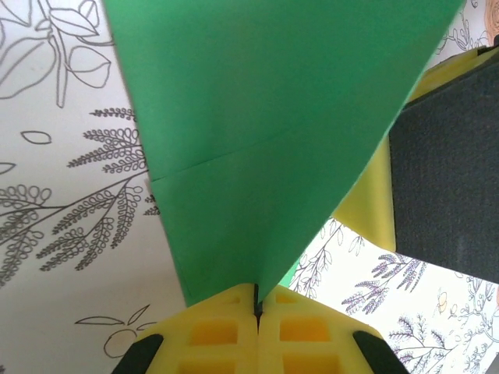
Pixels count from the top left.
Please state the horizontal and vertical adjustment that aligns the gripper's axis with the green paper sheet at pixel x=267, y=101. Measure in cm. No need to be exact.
right 0 centimeters, up 6 centimeters

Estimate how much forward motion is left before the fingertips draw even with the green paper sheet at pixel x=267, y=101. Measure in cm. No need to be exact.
2 centimeters

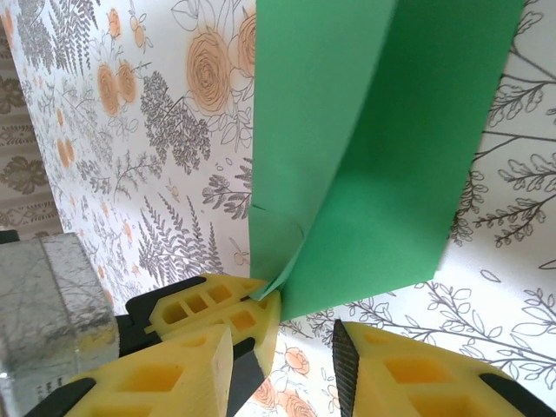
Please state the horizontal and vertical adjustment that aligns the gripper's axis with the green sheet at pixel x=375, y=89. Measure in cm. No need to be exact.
right 3 centimeters, up 6 centimeters

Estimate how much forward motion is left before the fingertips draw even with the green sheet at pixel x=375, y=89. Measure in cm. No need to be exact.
5 centimeters

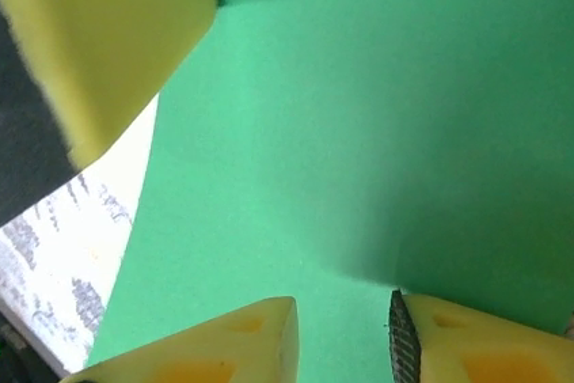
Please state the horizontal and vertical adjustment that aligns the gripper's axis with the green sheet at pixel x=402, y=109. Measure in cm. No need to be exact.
right 1 centimeter, up 4 centimeters

